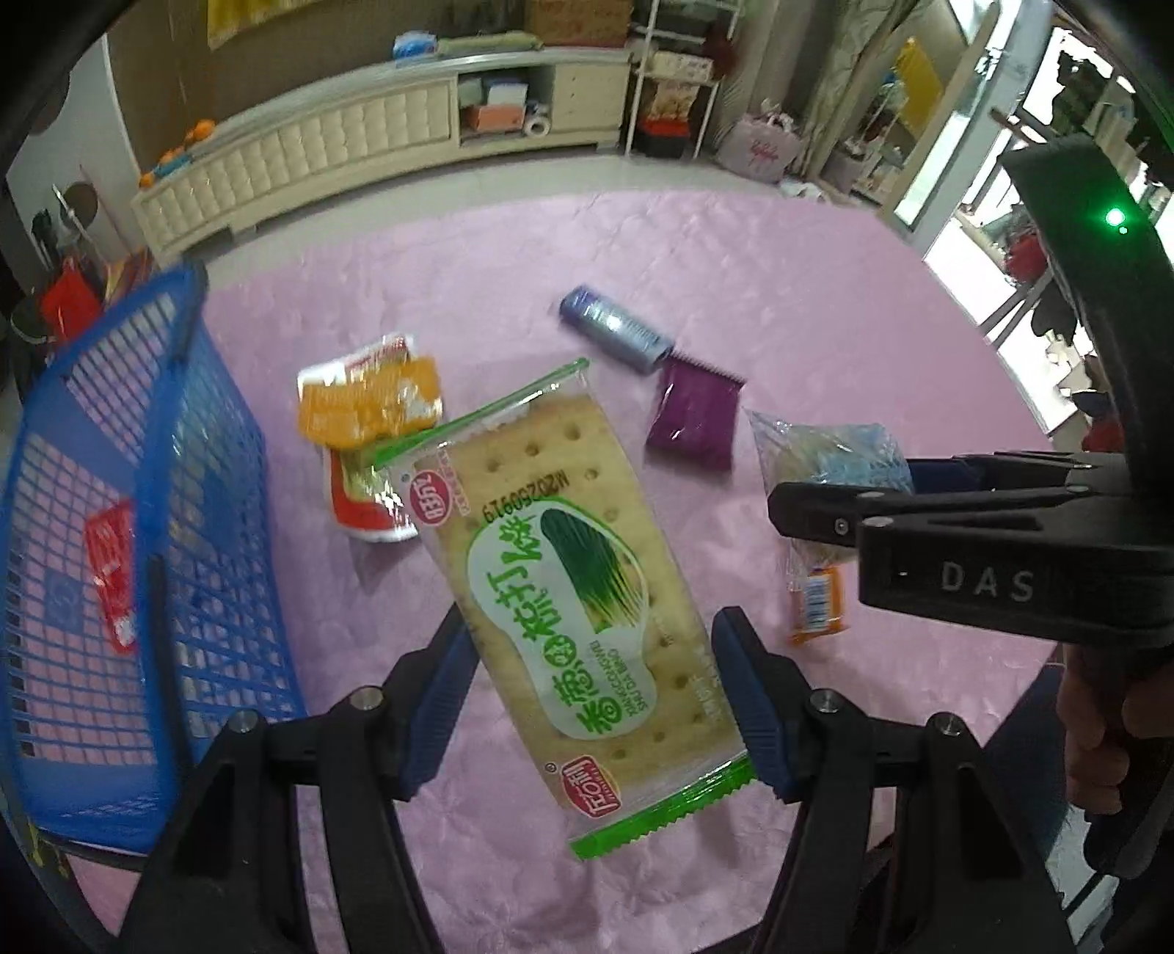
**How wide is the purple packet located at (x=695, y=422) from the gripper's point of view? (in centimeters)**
4.6 cm

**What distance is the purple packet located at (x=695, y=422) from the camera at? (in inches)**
9.5 in

